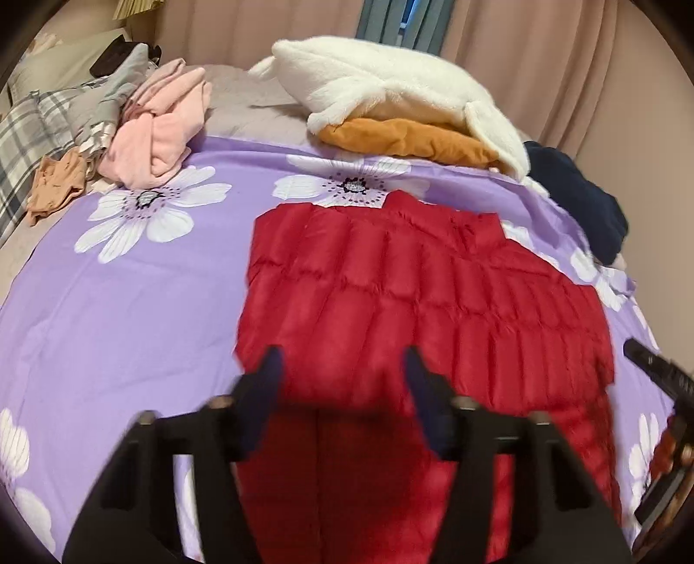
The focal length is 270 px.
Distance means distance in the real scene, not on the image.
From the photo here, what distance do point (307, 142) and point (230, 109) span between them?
21.4 cm

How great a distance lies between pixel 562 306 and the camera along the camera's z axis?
0.848 feet

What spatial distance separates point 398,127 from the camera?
1.176 ft

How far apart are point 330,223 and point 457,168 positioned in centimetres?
29.9

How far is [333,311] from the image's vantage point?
0.17m

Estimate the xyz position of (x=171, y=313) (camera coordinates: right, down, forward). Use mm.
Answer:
(-163, 28, 207)

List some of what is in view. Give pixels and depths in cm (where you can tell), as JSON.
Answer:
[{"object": "purple floral duvet", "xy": [108, 303]}, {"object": "red jacket", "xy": [425, 303], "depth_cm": 19.8}]

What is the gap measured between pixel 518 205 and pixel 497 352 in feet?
1.14

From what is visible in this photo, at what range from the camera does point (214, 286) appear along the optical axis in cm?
23.8

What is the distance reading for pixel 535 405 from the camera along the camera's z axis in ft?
0.53

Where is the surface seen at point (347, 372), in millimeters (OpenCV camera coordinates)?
(0, 53, 155)

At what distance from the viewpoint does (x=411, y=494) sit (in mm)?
123

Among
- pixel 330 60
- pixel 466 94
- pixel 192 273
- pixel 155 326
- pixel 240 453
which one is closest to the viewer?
pixel 240 453

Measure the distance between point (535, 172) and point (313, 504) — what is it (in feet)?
2.19

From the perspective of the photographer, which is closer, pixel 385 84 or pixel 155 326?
pixel 155 326

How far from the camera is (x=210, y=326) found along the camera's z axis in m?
0.21

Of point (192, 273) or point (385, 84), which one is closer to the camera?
point (192, 273)

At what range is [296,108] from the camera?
43.4 cm
